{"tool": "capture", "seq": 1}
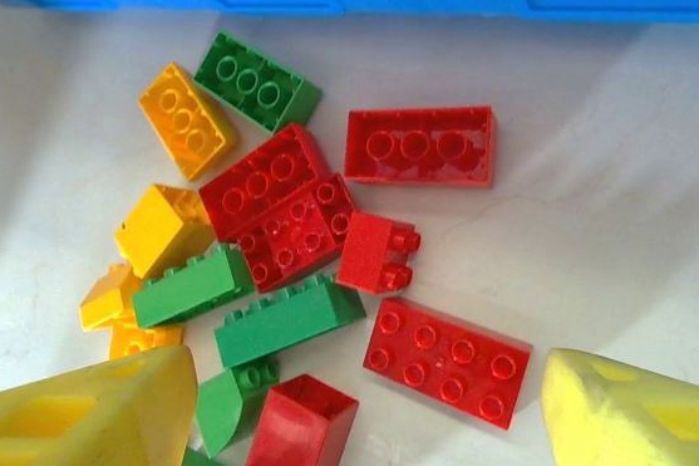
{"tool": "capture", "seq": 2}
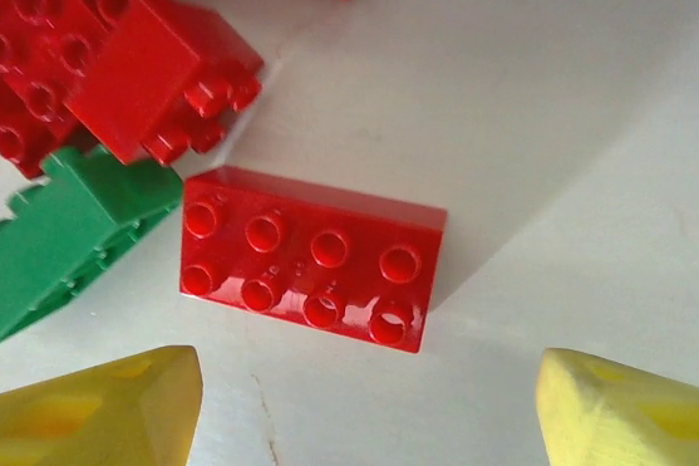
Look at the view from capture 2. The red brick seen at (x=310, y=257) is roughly 34 mm across.
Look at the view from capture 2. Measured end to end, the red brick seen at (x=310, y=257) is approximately 61 mm.
